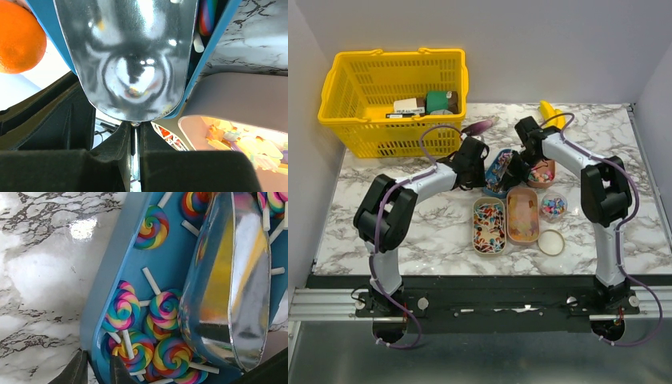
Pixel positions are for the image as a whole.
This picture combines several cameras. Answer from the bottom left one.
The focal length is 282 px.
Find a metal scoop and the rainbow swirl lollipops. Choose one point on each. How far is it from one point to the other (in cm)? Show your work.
Metal scoop: pixel (226, 273), depth ≈ 13.4 cm
Rainbow swirl lollipops: pixel (158, 353), depth ≈ 17.0 cm
Difference in the image plane ≈ 5.0 cm
Depth difference = 17.0 - 13.4 = 3.6 cm
Straight-line distance = √(difference in the image plane² + depth difference²) = √(5.0² + 3.6²) = 6.2 cm
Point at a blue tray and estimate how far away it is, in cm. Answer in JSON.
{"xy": [113, 273], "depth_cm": 13.8}
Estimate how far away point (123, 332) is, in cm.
16.0
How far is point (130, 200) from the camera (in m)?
0.151
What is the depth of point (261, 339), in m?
0.149
